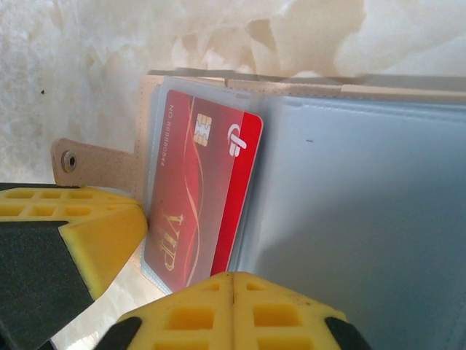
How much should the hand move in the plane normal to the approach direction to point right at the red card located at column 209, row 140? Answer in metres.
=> Left 0.009 metres, up 0.039 metres.
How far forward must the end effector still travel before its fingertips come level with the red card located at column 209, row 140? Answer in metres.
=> 0.033 metres.
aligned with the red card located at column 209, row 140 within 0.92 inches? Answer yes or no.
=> No.
